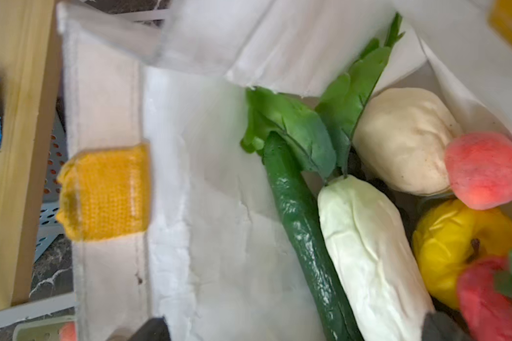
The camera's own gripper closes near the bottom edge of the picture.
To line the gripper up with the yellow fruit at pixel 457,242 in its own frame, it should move 95 mm right and 45 mm down.
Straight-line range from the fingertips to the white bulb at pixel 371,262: 91 mm.
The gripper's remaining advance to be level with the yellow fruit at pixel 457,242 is 84 mm.
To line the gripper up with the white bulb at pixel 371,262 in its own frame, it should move 41 mm right and 43 mm down.
